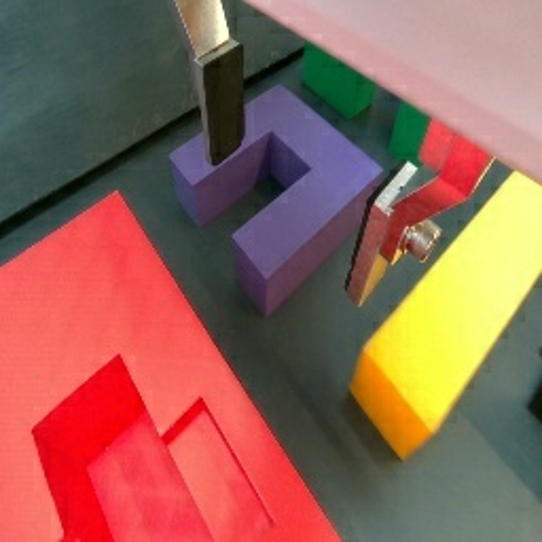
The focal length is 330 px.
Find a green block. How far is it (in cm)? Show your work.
Position in the image: (348, 92)
Endpoints: (304, 64), (368, 105)
Apparent size = √((368 - 304)² + (105 - 64)²) = 76 px
Real size ≈ 6.4 cm
Depth = focal length · real size / apparent size = 330 · 6.4 / 76 = 27.8 cm
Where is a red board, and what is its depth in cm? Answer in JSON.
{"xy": [96, 291], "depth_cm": 14.0}
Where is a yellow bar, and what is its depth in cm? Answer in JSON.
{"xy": [413, 371], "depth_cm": 14.2}
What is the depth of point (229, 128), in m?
0.164
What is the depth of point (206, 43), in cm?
14.1
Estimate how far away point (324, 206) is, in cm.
19.6
